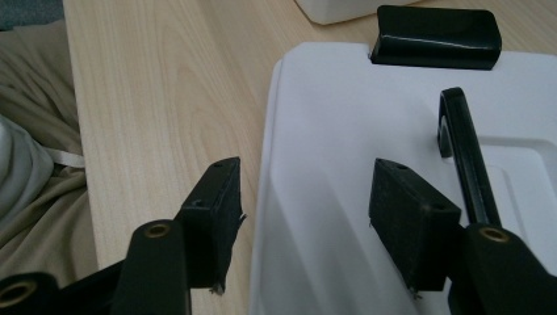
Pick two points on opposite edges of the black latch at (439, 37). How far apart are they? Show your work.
Real size: about 6.6 cm
Opposite edges: (378, 35), (500, 40)
Size in the image = sqrt((500 - 378)^2 + (40 - 35)^2) = 122 px
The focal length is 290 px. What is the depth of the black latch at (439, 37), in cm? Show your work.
Depth = focal length * real size / size in the image = 290 * 6.6 / 122 = 15.7 cm
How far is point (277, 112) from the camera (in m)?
0.147
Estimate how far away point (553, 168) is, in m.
0.139
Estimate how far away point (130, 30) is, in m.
0.208
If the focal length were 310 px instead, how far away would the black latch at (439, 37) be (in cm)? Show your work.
Depth = focal length * real size / size in the image = 310 * 6.6 / 122 = 16.8 cm
